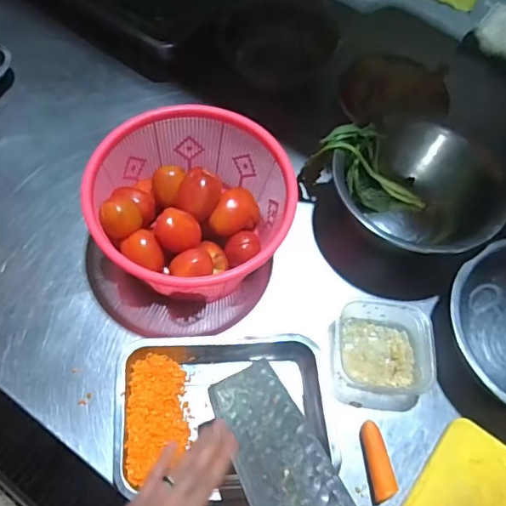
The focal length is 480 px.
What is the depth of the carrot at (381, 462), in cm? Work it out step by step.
Edge pixels: (370, 420), (386, 500)
Real size ~ 9.6 cm
Apparent size = sqrt((386 - 370)**2 + (500 - 420)**2) = 82 px
Distance = focal length * real size / apparent size = 480 * 9.6 / 82 = 56.2 cm
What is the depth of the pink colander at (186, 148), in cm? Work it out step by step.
Edge pixels: (80, 203), (297, 203)
Real size ~ 28.9 cm
Apparent size = 297 - 80 = 217 px
Distance = focal length * real size / apparent size = 480 * 28.9 / 217 = 63.9 cm
